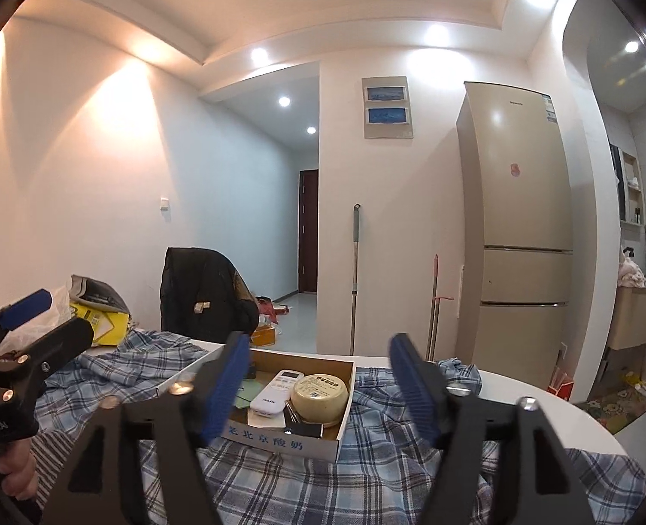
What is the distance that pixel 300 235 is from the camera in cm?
467.3

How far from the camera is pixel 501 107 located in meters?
0.890

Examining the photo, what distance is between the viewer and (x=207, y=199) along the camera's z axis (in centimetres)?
240.8

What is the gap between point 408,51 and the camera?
56.52 inches

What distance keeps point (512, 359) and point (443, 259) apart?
745mm

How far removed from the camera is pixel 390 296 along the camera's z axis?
1.618 m

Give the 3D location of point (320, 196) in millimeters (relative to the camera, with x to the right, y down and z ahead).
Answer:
(-16, -443, 1735)

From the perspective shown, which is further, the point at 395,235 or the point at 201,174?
the point at 201,174

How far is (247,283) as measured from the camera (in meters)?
3.161

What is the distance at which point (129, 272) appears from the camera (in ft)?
5.136

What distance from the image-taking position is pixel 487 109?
0.920 metres

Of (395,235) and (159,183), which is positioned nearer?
(395,235)

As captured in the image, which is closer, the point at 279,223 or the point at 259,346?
the point at 259,346

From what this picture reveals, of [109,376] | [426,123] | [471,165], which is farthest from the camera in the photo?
[426,123]

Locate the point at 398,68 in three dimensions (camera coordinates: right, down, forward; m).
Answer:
(0.553, -1.408, 1.481)

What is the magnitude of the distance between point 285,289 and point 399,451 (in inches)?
161.08

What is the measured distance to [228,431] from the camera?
241 millimetres

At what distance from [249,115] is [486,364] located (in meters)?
3.356

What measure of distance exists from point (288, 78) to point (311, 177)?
262.0cm

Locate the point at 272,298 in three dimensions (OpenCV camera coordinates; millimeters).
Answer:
(-739, 524, 3820)

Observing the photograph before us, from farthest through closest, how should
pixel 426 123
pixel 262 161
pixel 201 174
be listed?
pixel 262 161
pixel 201 174
pixel 426 123

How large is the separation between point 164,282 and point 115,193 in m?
0.779

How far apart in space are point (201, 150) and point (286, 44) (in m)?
1.301
